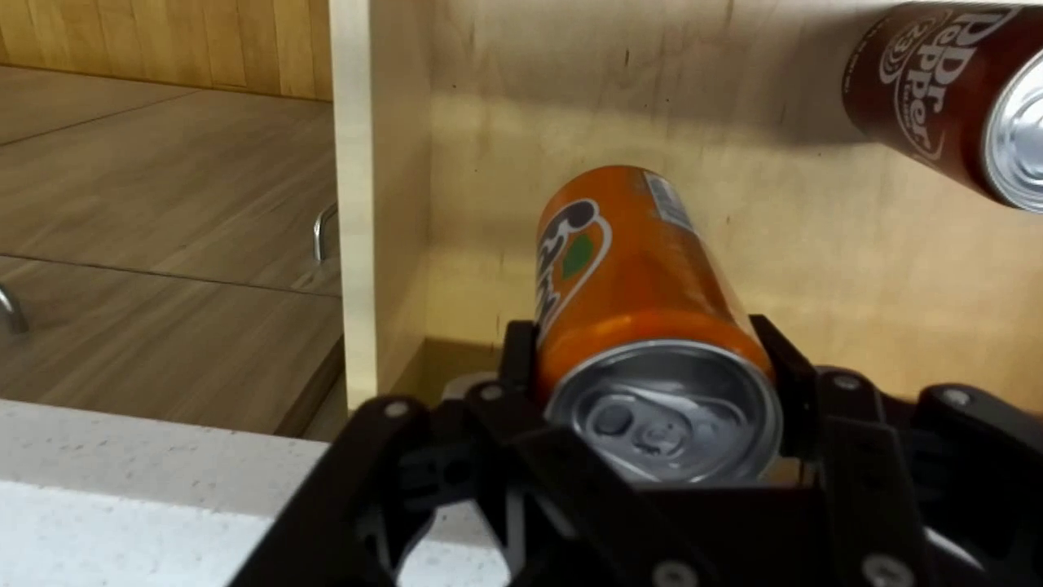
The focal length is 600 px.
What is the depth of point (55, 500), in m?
0.20
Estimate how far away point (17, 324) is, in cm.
31.7
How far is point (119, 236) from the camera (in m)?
0.43
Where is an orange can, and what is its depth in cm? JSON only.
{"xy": [653, 365], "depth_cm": 12.7}
